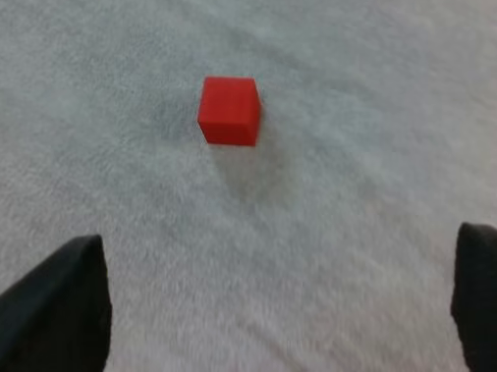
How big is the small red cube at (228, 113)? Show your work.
Real size ≈ 5.2 cm
Opposite edges: (227, 144), (230, 78)
Size in the image = √((230 - 227)² + (144 - 78)²) = 66 px
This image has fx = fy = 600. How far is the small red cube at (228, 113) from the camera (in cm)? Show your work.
Distance from the camera = focal length × real size / size in the image = 600 × 5.2 / 66 = 47.3 cm
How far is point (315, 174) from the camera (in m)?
0.46
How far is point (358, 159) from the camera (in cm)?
45.6
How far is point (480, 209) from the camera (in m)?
0.42
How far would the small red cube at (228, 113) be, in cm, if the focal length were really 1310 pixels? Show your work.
Distance from the camera = focal length × real size / size in the image = 1310 × 5.2 / 66 = 103.2 cm
